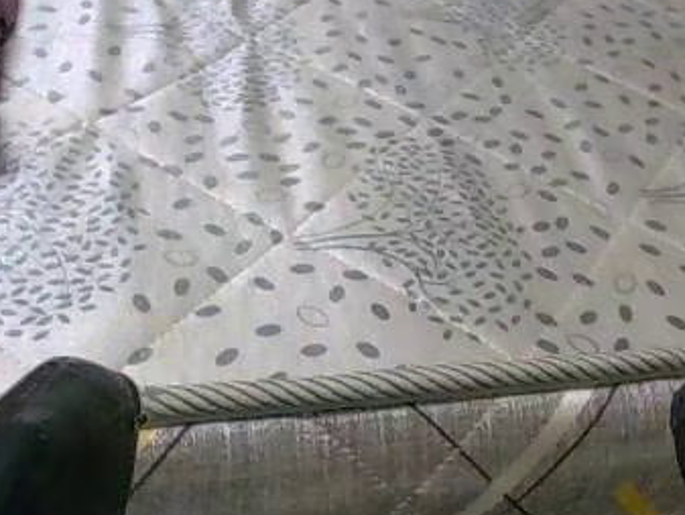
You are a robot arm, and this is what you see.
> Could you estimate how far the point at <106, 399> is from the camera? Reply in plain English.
Close to 91 mm.
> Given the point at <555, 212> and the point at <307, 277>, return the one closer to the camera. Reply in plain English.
It looks like the point at <307, 277> is nearer.
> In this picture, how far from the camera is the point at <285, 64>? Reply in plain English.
Estimated at 394 mm.
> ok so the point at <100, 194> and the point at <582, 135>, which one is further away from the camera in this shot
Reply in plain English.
The farther one is the point at <582, 135>.
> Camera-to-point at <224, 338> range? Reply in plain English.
It's about 272 mm away.
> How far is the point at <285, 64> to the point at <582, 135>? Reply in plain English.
The distance is about 141 mm.
